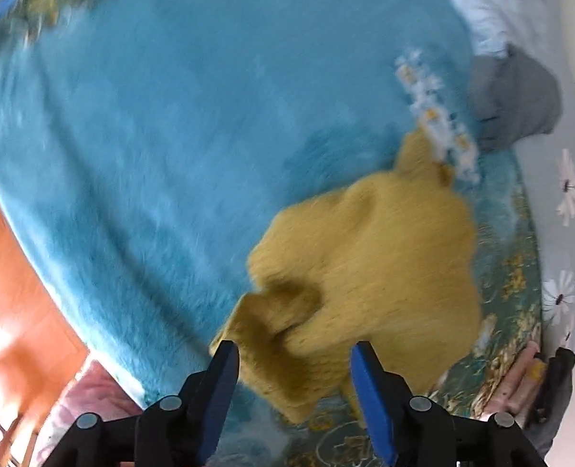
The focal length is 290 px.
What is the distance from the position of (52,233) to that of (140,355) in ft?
0.453

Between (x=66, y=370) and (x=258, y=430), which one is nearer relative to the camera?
(x=258, y=430)

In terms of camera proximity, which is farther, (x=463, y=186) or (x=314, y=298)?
(x=463, y=186)

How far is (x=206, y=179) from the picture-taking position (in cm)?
24.7

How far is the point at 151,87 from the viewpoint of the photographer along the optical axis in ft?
0.731

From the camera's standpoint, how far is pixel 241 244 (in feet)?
0.853

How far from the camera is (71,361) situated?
855mm

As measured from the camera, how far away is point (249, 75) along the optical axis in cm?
25.5

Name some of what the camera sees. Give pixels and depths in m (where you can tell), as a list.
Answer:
- grey garment (515,96)
- pale blue flowered quilt (573,183)
- teal floral blanket (153,135): 0.227 m
- mustard yellow knit sweater (373,278)

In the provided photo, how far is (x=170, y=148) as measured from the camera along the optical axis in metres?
0.233

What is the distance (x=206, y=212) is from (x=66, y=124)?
0.163m

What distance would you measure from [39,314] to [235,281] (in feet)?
3.636

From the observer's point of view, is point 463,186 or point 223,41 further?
point 463,186

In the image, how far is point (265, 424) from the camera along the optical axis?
268 mm

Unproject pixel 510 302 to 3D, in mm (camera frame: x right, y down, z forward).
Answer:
(466, 130, 467)

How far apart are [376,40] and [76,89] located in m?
0.346

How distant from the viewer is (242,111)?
0.837 ft

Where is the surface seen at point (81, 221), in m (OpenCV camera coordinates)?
(-0.176, -0.015, 0.207)
